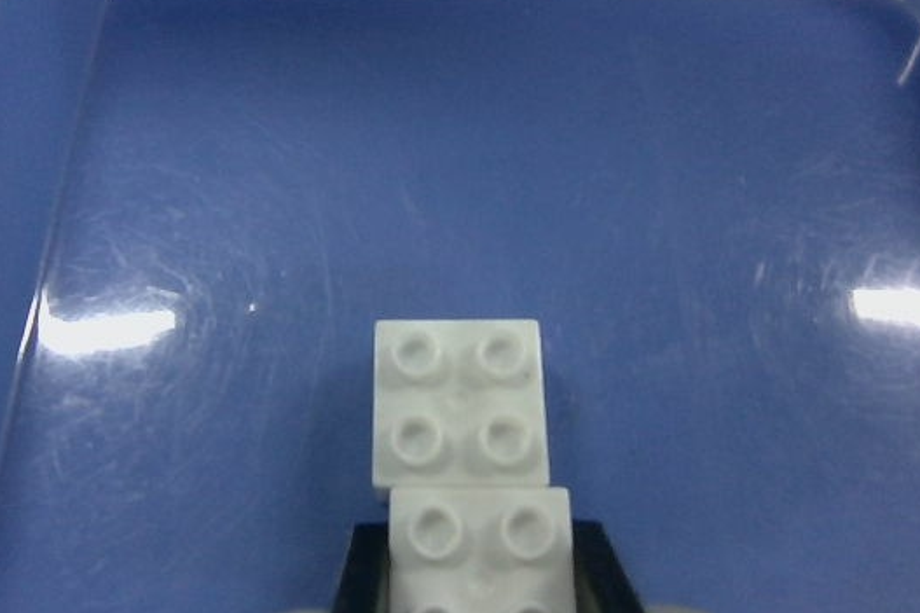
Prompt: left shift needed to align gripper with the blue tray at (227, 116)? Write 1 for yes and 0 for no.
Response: 1

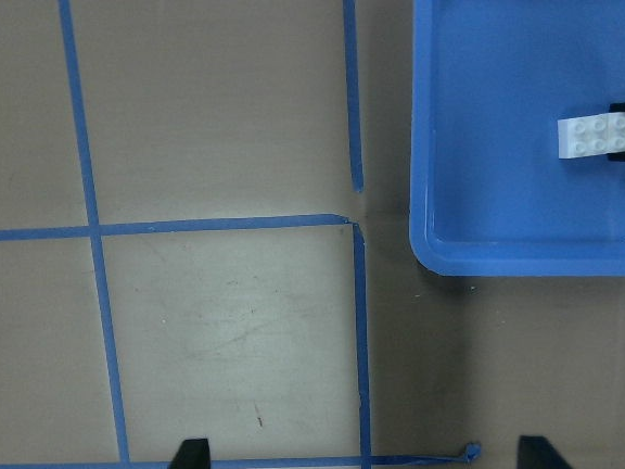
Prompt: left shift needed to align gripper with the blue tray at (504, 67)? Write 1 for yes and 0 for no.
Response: 0

